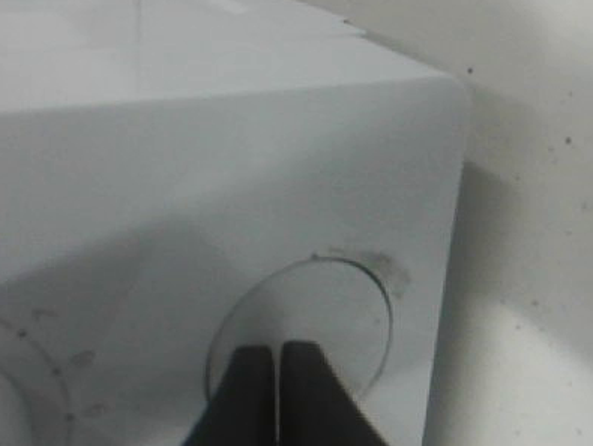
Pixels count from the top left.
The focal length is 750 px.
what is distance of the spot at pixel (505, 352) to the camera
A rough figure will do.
Approx. 151 millimeters.
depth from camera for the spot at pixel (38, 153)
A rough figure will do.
Approx. 93 millimeters.
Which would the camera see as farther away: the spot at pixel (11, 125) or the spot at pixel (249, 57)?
The spot at pixel (249, 57).
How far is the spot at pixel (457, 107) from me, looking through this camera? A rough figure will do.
Approx. 123 millimeters.
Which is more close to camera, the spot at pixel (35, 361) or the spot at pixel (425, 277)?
The spot at pixel (35, 361).
